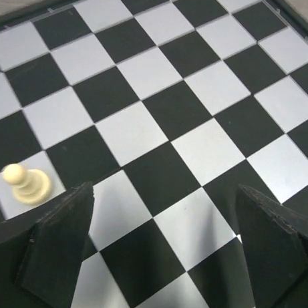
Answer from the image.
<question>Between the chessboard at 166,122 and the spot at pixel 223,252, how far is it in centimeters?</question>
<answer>About 8.9 cm.</answer>
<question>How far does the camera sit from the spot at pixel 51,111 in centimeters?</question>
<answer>The spot at pixel 51,111 sits about 19.6 cm away.</answer>
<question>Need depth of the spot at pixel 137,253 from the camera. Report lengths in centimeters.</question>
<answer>16.1 cm, roughly.</answer>
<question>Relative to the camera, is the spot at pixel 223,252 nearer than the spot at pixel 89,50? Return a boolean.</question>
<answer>true</answer>
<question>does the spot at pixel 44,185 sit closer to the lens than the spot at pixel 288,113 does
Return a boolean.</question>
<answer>true</answer>
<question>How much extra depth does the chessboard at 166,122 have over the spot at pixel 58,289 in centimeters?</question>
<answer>Around 8.8 cm, I think.</answer>
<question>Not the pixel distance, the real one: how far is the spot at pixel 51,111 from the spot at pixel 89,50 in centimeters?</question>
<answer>Around 5.7 cm, point to point.</answer>
